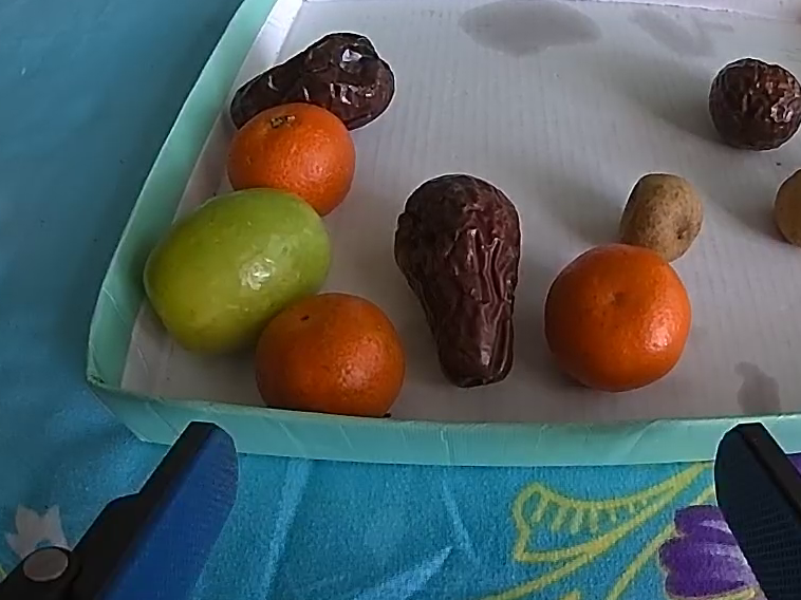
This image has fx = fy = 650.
- Suppose the picture is rotated 270 degrees clockwise. Is the orange at (618, 311) then in the top or bottom half?
A) bottom B) top
- B
- Would the dark round fruit at (752, 96) mostly fit inside a crop of the image's right half?
A) yes B) no
- A
- Seen from the camera, which direction should I sweep my arm to get from the orange at (618, 311) over to the dark round fruit at (752, 96): left or right?
A) left B) right
- B
